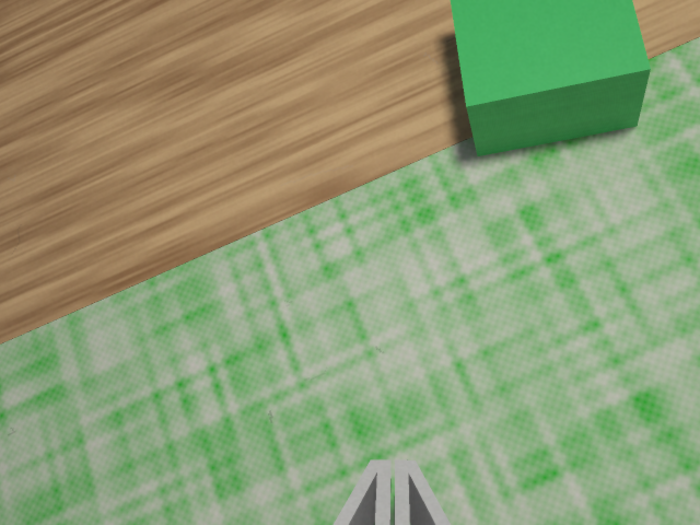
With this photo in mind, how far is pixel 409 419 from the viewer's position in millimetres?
176

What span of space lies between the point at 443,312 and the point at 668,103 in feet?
0.284

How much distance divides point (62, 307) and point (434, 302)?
0.119 meters

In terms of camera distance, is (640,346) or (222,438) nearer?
(640,346)

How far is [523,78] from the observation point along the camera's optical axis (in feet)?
0.546

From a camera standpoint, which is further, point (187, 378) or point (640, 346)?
point (187, 378)

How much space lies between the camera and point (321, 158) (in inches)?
8.21

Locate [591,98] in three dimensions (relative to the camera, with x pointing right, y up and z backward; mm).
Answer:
(62, 42, -168)

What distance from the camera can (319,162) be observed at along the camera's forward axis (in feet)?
0.683

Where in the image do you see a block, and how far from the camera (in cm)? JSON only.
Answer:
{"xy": [548, 69], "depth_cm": 16.5}

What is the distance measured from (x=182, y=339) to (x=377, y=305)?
6.1 centimetres

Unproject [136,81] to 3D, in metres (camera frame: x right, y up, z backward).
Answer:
(-0.075, 0.064, -0.239)

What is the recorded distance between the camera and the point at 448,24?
0.211 metres

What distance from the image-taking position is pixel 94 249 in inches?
8.72

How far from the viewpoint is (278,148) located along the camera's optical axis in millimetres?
214

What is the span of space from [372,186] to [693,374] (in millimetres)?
102

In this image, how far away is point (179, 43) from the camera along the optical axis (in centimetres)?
23.9
